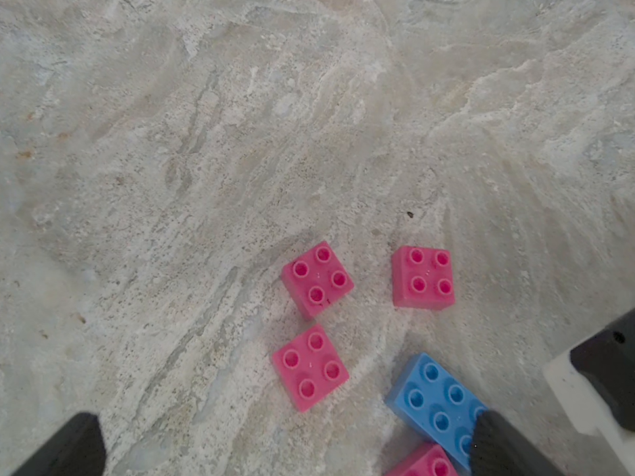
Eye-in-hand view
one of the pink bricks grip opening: 32mm.
